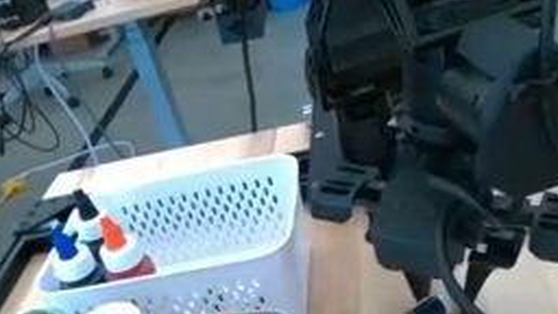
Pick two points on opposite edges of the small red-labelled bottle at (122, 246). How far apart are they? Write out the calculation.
Real size ≈ 4.4 cm
Opposite edges: (113, 218), (132, 276)
Apparent size = sqrt((132 - 113)^2 + (276 - 218)^2) = 61 px
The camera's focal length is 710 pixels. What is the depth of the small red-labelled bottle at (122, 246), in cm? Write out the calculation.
Distance = focal length * real size / apparent size = 710 * 4.4 / 61 = 51.2 cm
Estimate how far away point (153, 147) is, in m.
3.08
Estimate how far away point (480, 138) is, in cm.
32.6
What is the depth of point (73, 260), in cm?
50.7
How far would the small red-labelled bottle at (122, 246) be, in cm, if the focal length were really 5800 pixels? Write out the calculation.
Distance = focal length * real size / apparent size = 5800 * 4.4 / 61 = 418.4 cm
